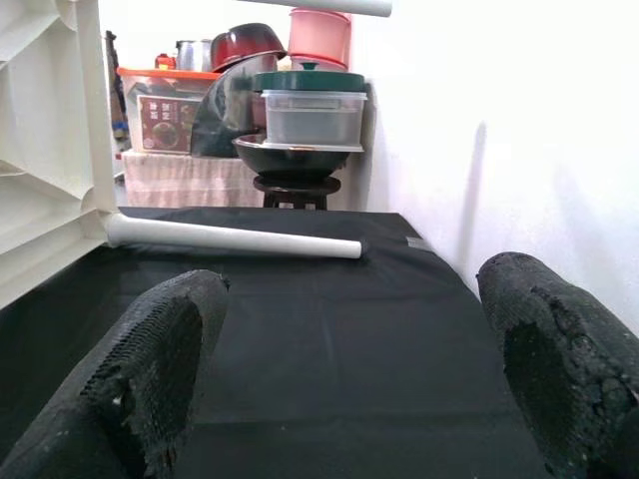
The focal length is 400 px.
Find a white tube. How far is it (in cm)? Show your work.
Location: (125, 230)
Edge pixels: (105, 229), (360, 242)
Span in the image = sqrt((360 - 105)**2 + (242 - 229)**2) = 255 px
Real span ~ 38.2 cm
Depth = focal length * real span / span in the image = 400 * 38.2 / 255 = 59.9 cm
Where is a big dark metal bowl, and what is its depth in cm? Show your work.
Location: (303, 164)
Edge pixels: (237, 150), (335, 170)
Span in the image = sqrt((335 - 237)**2 + (170 - 150)**2) = 100 px
Real span ~ 28.5 cm
Depth = focal length * real span / span in the image = 400 * 28.5 / 100 = 114.0 cm
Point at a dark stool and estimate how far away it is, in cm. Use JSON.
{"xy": [301, 194], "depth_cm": 115.2}
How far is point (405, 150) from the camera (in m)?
0.774
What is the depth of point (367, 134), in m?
1.009
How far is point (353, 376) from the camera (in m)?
0.363
